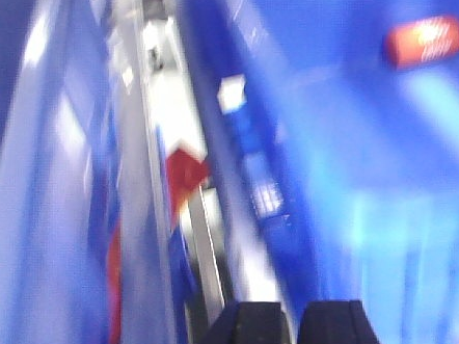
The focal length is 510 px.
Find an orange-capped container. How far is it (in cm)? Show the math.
Pixel: (430, 38)
Edges: (419, 21), (429, 60)
Span in pixels = sqrt((429 - 419)^2 + (60 - 21)^2) = 40 px
Real span: about 4.8 cm
Distance from the camera = focal length * real span / span in pixels = 510 * 4.8 / 40 = 61.2 cm
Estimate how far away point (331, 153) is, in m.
0.54
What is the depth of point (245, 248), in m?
0.44
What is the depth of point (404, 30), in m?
0.61
